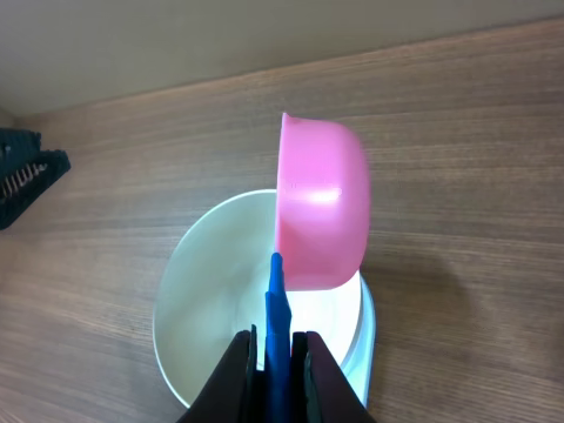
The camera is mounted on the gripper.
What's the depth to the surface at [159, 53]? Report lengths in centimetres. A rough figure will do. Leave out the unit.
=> 55
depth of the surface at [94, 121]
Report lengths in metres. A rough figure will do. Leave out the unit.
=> 0.68
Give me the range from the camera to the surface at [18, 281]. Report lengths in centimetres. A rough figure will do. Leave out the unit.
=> 58
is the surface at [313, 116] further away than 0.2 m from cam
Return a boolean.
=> true
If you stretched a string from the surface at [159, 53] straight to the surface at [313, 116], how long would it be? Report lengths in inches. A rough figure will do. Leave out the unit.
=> 10
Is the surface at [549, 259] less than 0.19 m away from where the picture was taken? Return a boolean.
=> false
